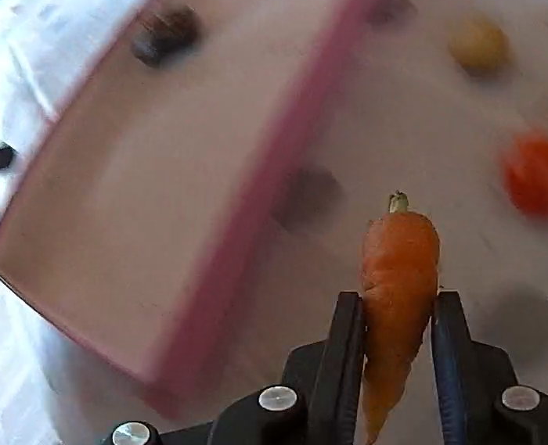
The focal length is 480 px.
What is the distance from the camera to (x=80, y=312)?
23.9 centimetres

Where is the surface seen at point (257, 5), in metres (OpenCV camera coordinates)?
(-0.017, -0.142, 0.299)

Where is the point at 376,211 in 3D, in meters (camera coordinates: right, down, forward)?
(0.041, -0.004, 0.189)

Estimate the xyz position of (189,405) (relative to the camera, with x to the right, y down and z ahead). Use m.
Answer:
(-0.038, 0.074, 0.186)

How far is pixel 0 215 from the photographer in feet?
0.90

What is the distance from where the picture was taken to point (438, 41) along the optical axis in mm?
217

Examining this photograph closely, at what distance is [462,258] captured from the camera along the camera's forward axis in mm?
164

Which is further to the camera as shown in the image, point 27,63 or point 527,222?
point 27,63

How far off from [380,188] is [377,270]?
86 millimetres

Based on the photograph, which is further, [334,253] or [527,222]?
[334,253]

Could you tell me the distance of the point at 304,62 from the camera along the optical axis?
200 mm

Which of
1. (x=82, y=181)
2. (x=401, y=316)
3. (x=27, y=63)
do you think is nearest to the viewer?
(x=401, y=316)

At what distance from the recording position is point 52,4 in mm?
595

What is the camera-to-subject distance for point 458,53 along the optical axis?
195 millimetres

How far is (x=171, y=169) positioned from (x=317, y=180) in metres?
0.09

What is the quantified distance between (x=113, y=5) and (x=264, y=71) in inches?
11.46

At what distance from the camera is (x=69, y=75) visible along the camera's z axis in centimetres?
40.3

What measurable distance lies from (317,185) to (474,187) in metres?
0.07

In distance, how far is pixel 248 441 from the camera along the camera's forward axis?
7.3cm

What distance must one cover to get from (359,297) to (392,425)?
6.3 centimetres

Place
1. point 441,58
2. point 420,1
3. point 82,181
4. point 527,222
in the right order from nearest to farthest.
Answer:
point 527,222 < point 441,58 < point 420,1 < point 82,181

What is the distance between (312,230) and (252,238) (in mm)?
25

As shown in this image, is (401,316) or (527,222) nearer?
(401,316)
